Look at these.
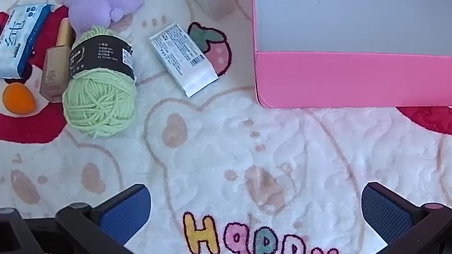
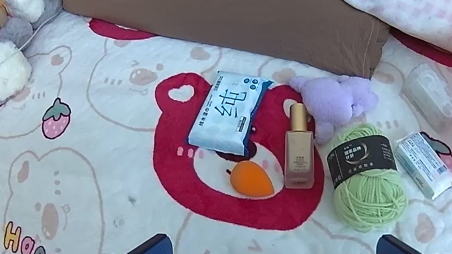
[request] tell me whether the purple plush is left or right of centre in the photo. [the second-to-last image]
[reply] left
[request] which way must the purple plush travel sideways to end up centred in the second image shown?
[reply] left
